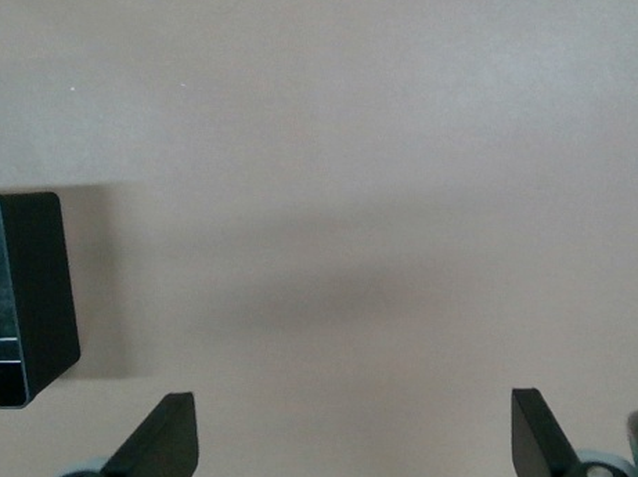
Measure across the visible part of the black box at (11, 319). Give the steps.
Physical size ~ 24.2 cm
Endpoints: (11, 195), (11, 405)
Size in pixels = 405 - 195 = 210 px
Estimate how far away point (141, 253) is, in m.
0.662
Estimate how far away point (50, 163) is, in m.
0.658
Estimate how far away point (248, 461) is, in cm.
68.6
